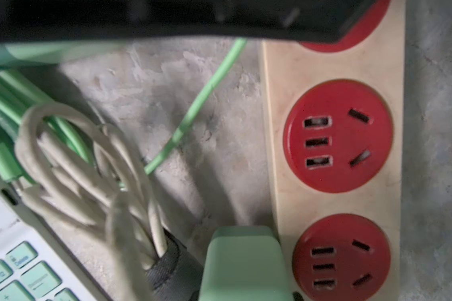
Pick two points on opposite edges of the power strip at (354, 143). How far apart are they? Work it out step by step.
True size ≈ 4.6 cm
Edges: (267, 142), (402, 145)
Apparent size = √((402 - 267)² + (145 - 142)²) = 135 px
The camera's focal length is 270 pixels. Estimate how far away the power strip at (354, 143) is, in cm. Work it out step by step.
Depth = focal length · true size / apparent size = 270 · 4.6 / 135 = 9.2 cm
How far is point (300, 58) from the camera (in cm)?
8.6
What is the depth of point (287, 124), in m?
0.090
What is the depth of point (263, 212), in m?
0.131
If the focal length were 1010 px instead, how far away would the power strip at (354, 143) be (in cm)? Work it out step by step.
Depth = focal length · true size / apparent size = 1010 · 4.6 / 135 = 34.4 cm
